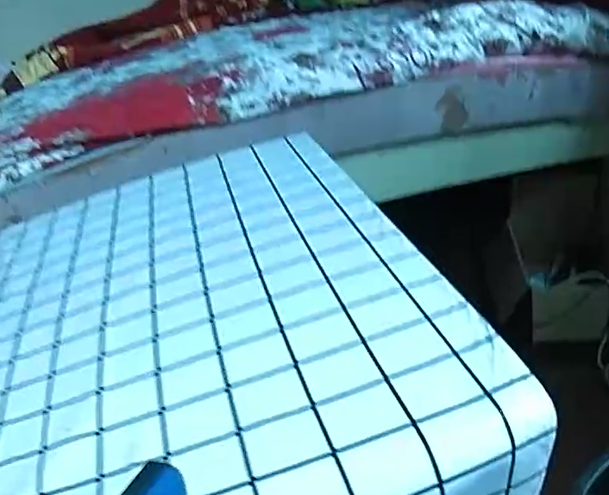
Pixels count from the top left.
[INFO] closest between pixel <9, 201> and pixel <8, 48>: Pixel <9, 201>
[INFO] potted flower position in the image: Potted flower not visible
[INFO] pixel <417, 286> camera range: 367 mm
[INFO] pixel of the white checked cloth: <115, 385>
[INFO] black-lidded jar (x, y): No black-lidded jar in this image
